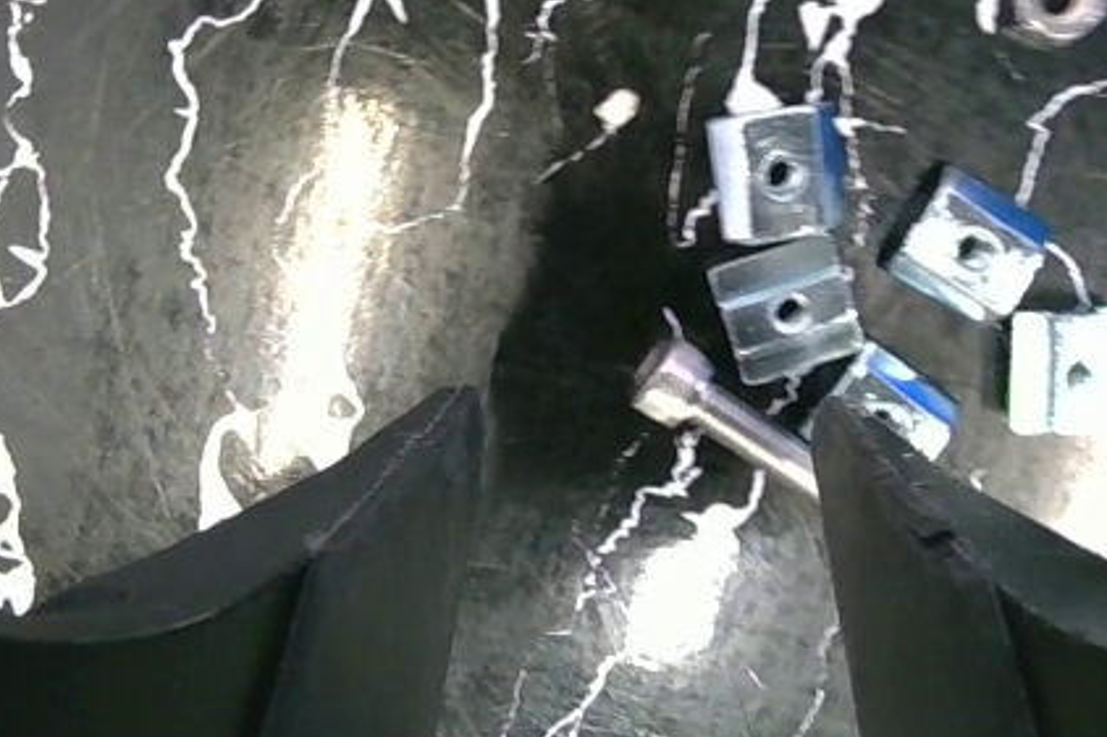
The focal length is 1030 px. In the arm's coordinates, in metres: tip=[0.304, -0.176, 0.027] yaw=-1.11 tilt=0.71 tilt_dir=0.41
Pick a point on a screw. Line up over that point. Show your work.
Screw: pixel (720, 413)
Where the gripper would land: (643, 405)
Error right in the picture ≈ 0.012 m
Error up in the picture ≈ -0.001 m
Picture right, in the arm's axes = (cos(yaw), sin(yaw)) = (cos(-1.11), sin(-1.11)) = (0.445, -0.896)
Picture up, in the arm's axes = (-sin(yaw), cos(yaw)) = (0.896, 0.445)
Move = error right × picture right + error up × picture up = 0.012 × (0.445, -0.896) + (-0.001) × (0.896, 0.445) = (0.004, -0.011) m
New position = tip + move = (0.304, -0.176) + (0.004, -0.011) = (0.308, -0.187) m
Distance to move = √(0.004² + (-0.011)²) = 0.012 m
Lined up already (within 0.02 m)? 0.012 < 0.02, so yes
